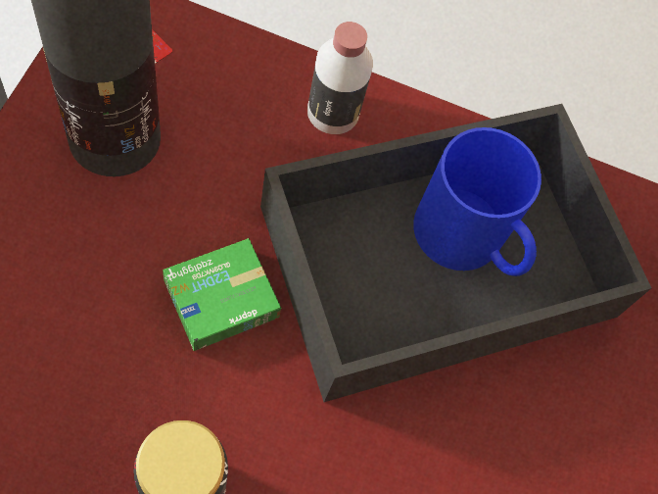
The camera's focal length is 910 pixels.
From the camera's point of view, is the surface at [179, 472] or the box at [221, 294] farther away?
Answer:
That would be the box at [221, 294].
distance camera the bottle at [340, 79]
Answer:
Maybe 0.838 m.
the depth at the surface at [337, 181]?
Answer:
It's about 0.857 m away.
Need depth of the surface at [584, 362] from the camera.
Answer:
About 0.850 m.
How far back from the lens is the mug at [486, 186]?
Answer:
Somewhere near 0.883 m.
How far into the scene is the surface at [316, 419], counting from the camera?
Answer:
I'd estimate 0.796 m.
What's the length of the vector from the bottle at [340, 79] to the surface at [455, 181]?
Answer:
0.153 m
